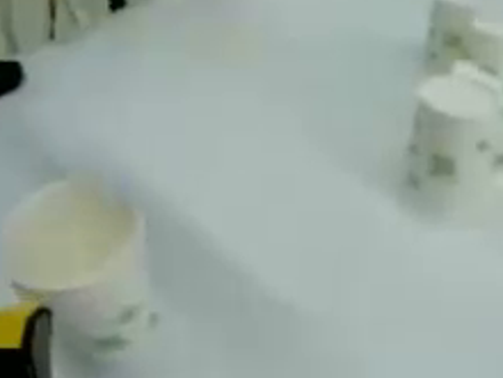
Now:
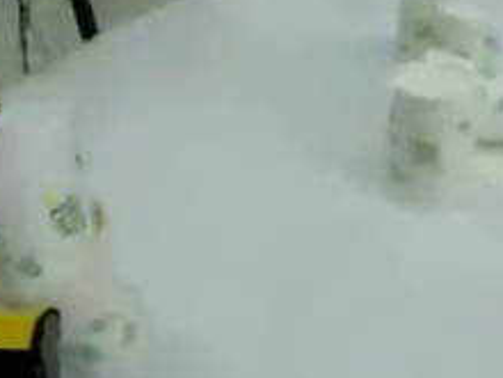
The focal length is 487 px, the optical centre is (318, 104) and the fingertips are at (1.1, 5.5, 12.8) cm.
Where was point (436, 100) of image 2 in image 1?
[458, 117]
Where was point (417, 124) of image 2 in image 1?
[438, 139]
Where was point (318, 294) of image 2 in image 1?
[330, 295]
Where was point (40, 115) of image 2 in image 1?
[64, 87]
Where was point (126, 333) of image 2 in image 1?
[145, 321]
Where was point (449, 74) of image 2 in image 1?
[474, 91]
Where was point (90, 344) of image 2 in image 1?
[105, 332]
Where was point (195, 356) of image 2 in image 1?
[209, 349]
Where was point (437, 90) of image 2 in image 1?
[461, 107]
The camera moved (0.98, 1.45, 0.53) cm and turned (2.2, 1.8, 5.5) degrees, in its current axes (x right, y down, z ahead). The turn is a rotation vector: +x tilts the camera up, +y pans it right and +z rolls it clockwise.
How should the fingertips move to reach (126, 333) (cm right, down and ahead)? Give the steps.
Same point in image 1: (145, 321)
Lens distortion: too large to triangulate
Depth ≈ 21.0 cm
Right of the camera ≈ -9.5 cm
Down from the camera ≈ 11.4 cm
From the fingertips = (right, down, depth) - fingertips = (-9.5, 11.4, 21.0) - (1.1, 5.5, 12.8) = (-10.6, 5.9, 8.2) cm
Between the fingers? no
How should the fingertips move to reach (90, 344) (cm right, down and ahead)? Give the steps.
Same point in image 1: (105, 332)
Lens distortion: too large to triangulate
Depth ≈ 19.1 cm
Right of the camera ≈ -10.7 cm
Down from the camera ≈ 11.3 cm
From the fingertips = (right, down, depth) - fingertips = (-10.7, 11.3, 19.1) - (1.1, 5.5, 12.8) = (-11.8, 5.8, 6.3) cm
Between the fingers? no
